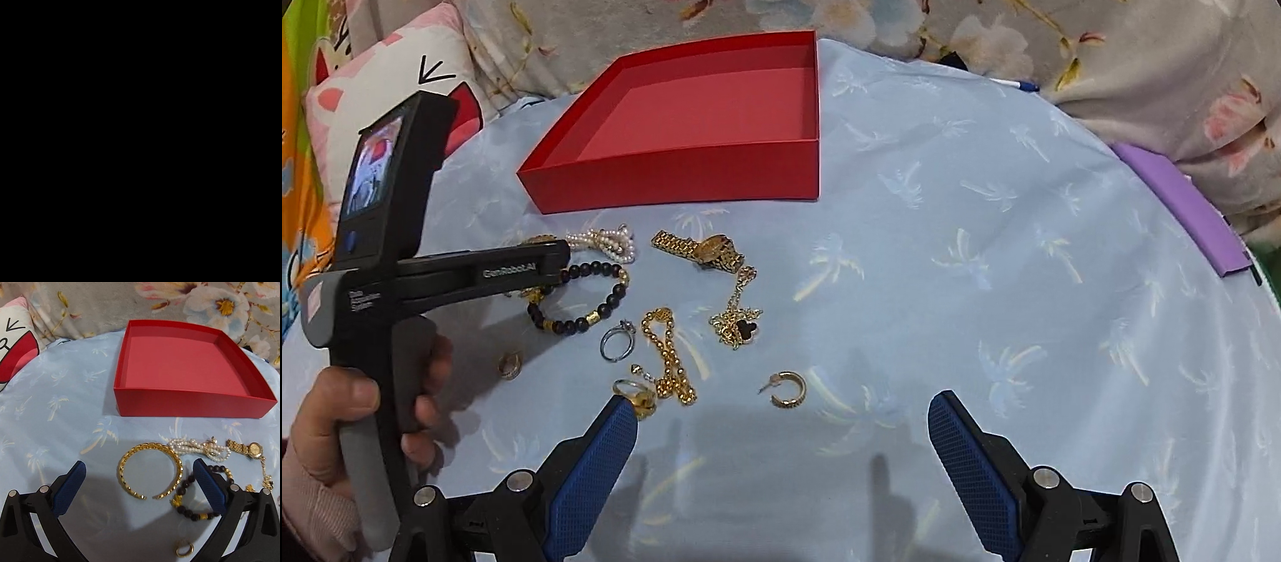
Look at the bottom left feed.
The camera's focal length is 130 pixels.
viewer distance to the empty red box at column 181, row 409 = 14.5 cm
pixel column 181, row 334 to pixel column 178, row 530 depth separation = 18.3 cm
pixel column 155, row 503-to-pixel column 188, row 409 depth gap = 4.4 cm
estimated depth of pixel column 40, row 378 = 22.0 cm
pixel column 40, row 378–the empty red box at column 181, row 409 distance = 29.0 cm
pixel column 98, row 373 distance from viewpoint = 21.1 cm
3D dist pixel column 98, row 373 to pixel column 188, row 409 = 15.9 cm
